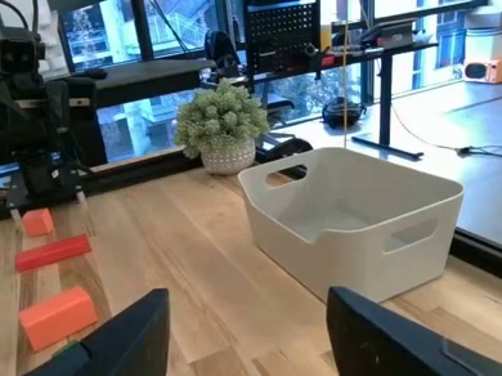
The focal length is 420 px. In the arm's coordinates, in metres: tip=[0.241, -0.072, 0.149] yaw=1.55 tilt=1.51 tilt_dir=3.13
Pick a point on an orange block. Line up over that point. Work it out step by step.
Orange block: pixel (65, 314)
Going straight down, the gripper lands: below the picture
Error right in the picture ≈ -0.165 m
Error up in the picture ≈ 0.218 m
Picture right, in the arm's axes = (cos(yaw), sin(yaw)) = (cos(1.55), sin(1.55)) = (0.021, 1.000)
Picture up, in the arm's axes = (-sin(yaw), cos(yaw)) = (-1.000, 0.021)
Move = error right × picture right + error up × picture up = -0.165 × (0.021, 1.000) + 0.218 × (-1.000, 0.021) = (-0.221, -0.160) m
New position = tip + move = (0.241, -0.072) + (-0.221, -0.160) = (0.020, -0.232) m
Distance to move = √((-0.221)² + (-0.160)²) = 0.273 m
Already lined up (within 0.02 m)? 0.273 ≥ 0.02, so no
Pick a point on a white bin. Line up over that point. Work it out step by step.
White bin: pixel (339, 240)
Going straight down, the gripper lands: below the picture
Error right in the picture ≈ 0.073 m
Error up in the picture ≈ 0.198 m
Picture right, in the arm's axes = (cos(yaw), sin(yaw)) = (cos(1.55), sin(1.55)) = (0.021, 1.000)
Picture up, in the arm's axes = (-sin(yaw), cos(yaw)) = (-1.000, 0.021)
Move = error right × picture right + error up × picture up = 0.073 × (0.021, 1.000) + 0.198 × (-1.000, 0.021) = (-0.196, 0.077) m
New position = tip + move = (0.241, -0.072) + (-0.196, 0.077) = (0.045, 0.005) m
Distance to move = √((-0.196)² + 0.077²) = 0.211 m
Already lined up (within 0.02 m)? 0.211 ≥ 0.02, so no
